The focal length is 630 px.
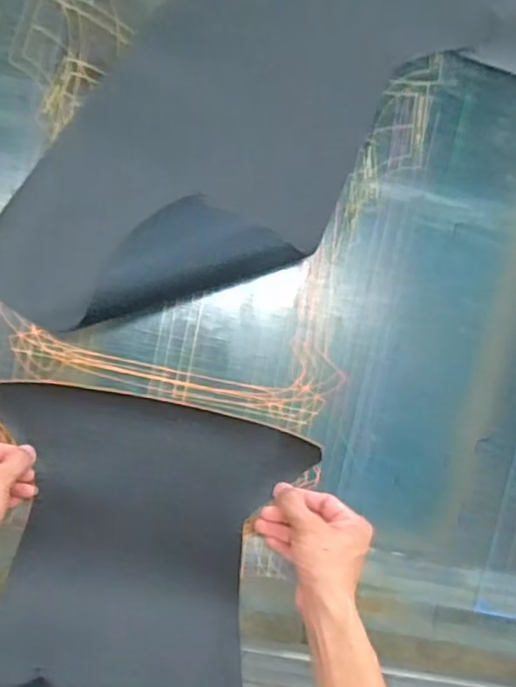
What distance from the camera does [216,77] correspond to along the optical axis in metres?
0.623

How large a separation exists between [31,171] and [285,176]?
0.755 feet

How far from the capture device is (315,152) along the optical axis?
2.092 feet

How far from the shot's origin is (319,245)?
635 millimetres

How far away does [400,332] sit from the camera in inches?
25.64

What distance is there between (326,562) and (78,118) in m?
0.446

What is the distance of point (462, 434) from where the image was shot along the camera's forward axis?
657 millimetres

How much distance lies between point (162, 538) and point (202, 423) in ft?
0.387

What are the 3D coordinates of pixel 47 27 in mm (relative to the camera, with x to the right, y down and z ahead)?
(-185, -267, 594)

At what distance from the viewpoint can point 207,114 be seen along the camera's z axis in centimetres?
62.1

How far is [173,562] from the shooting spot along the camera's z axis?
579 millimetres

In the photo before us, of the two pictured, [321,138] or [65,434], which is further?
[321,138]

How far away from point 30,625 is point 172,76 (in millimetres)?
514

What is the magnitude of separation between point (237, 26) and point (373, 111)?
0.470 ft

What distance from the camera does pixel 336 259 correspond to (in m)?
0.638

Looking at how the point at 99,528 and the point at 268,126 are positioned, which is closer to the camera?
the point at 99,528

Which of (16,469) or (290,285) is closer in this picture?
(16,469)

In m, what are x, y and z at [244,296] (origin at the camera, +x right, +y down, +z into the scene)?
(-0.015, -0.040, 0.615)

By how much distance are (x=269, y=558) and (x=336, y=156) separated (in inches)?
15.20

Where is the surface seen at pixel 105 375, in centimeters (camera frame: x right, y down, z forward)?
(-14.3, 3.2, 58.4)

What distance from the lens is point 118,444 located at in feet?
1.917
